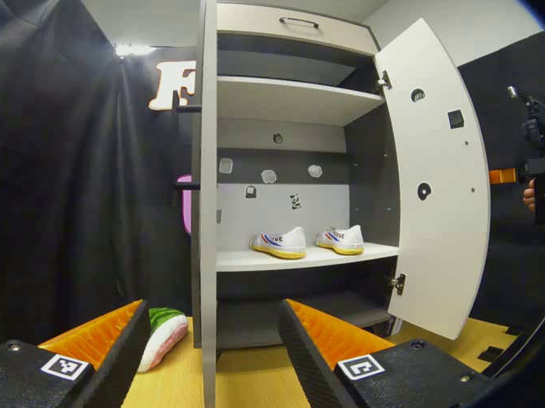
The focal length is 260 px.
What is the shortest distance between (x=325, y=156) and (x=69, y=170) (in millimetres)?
882

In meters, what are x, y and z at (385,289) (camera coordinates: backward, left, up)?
(-0.637, -0.327, -0.268)

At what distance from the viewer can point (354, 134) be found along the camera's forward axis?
2.768ft

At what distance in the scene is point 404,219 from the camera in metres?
0.595

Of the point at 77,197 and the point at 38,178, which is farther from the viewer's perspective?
the point at 77,197

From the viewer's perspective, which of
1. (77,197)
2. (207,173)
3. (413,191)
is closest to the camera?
(207,173)

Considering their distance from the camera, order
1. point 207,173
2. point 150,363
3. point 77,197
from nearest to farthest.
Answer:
point 207,173 < point 150,363 < point 77,197

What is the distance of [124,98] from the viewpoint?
0.923 meters

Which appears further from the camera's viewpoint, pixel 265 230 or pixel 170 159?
pixel 170 159

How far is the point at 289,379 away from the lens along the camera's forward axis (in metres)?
0.460

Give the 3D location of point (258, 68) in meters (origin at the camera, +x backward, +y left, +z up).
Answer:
(-0.738, 0.022, 0.502)

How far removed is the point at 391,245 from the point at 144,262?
36.08 inches

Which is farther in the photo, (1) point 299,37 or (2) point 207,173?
(1) point 299,37

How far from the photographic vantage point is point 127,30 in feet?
2.997

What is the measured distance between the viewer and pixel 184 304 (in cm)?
100.1

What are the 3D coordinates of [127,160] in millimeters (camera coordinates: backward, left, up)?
(-938, 596, 204)

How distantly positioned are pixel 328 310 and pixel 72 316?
0.816m

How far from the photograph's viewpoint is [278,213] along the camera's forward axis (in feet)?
2.796

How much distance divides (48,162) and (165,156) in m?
0.523

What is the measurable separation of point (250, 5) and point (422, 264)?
89.4 centimetres

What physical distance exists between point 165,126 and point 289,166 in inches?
22.82

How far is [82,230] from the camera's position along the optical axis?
724 mm

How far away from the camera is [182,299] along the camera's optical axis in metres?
1.000
